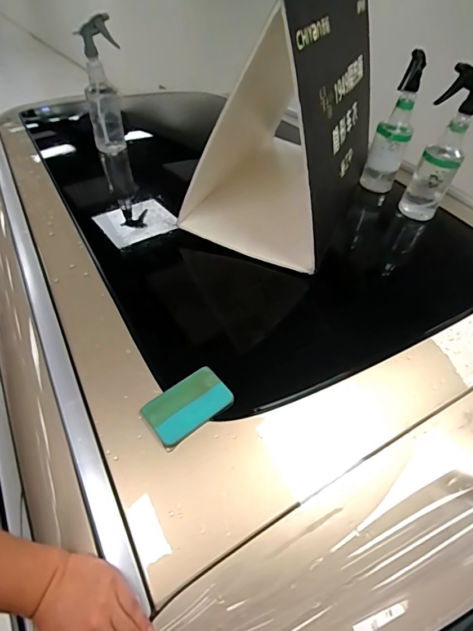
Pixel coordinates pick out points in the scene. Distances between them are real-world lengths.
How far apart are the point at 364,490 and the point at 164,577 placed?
0.882 ft

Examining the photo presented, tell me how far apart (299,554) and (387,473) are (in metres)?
0.159

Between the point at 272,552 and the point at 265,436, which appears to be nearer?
the point at 272,552

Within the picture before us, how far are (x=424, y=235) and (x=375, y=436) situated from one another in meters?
0.660

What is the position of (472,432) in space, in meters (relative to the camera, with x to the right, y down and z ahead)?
(0.353, 0.175, 0.590)

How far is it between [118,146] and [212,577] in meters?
1.102

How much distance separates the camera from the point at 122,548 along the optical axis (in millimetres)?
468

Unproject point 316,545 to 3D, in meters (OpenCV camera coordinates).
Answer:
(0.098, 0.282, 0.483)

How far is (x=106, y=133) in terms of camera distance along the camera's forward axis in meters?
1.122

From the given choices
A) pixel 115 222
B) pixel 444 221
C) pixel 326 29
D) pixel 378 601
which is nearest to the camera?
pixel 378 601

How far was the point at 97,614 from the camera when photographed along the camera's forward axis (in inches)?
15.30

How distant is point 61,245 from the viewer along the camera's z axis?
80.8 cm

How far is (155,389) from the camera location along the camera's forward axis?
58.1cm

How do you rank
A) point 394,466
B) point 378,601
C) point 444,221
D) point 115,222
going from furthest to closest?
1. point 115,222
2. point 444,221
3. point 394,466
4. point 378,601

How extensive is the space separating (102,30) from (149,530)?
1.133m

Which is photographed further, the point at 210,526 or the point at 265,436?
the point at 265,436

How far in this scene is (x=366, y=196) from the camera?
44.44 inches

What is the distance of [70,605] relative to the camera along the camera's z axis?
15.49 inches

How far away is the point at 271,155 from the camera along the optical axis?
1.184 m

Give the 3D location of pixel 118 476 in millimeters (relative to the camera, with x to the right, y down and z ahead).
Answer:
(-153, 209, 512)

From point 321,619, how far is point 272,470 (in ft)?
0.549

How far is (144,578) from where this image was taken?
45.6 cm

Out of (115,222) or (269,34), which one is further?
(115,222)
